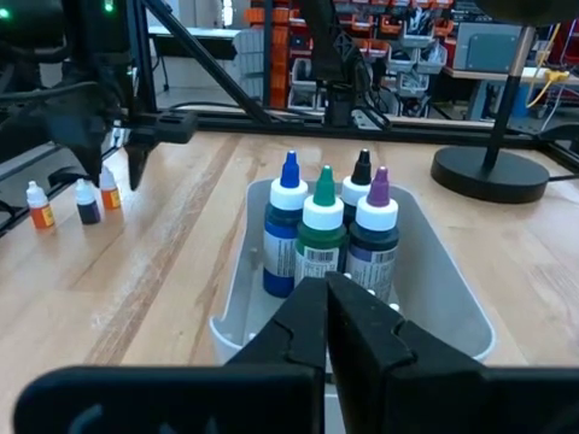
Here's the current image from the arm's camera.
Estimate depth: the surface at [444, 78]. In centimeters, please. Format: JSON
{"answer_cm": 232.0}
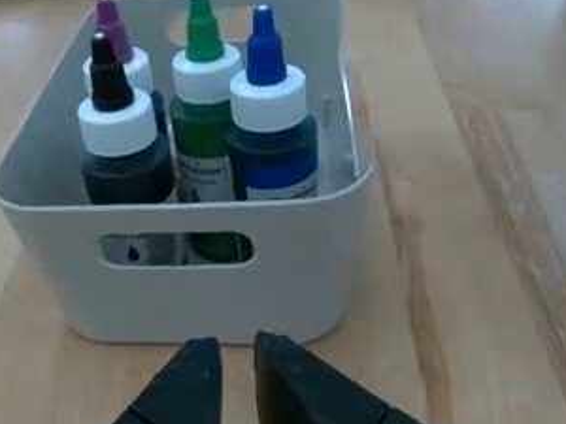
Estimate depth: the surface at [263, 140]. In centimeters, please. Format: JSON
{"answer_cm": 21.8}
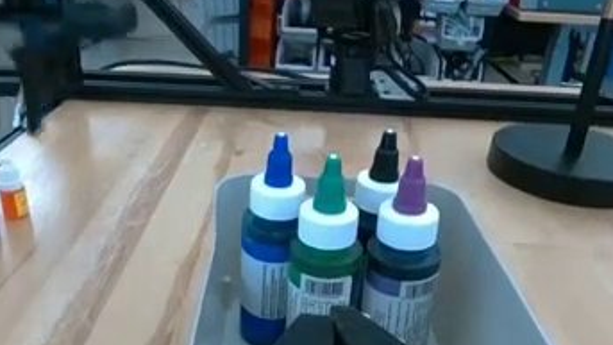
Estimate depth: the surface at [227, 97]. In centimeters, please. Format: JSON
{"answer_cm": 72.4}
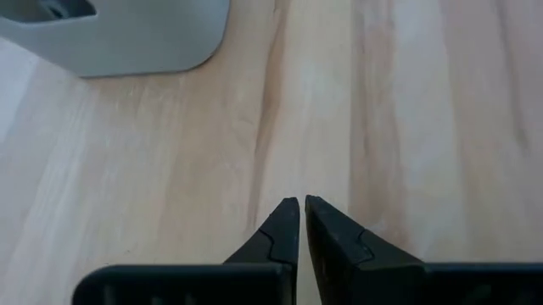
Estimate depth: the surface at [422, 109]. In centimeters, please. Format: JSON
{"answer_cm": 12.6}
